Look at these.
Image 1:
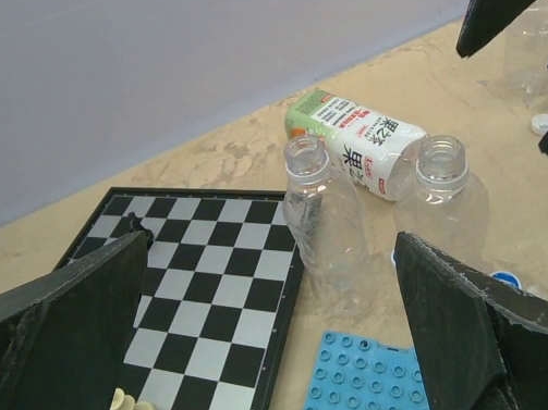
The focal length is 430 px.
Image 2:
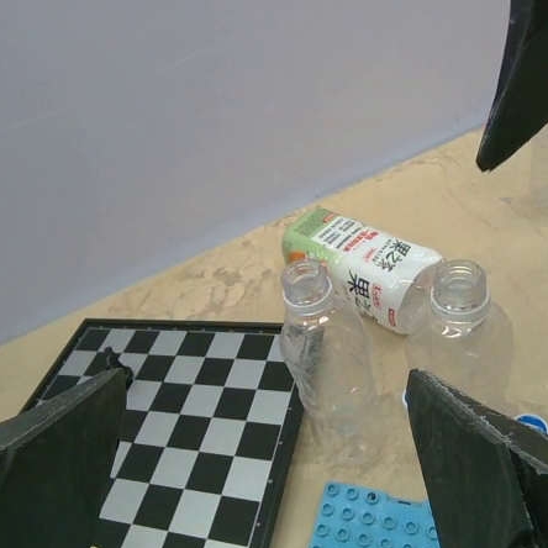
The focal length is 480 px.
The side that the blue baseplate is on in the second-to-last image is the right.
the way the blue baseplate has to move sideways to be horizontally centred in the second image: left.
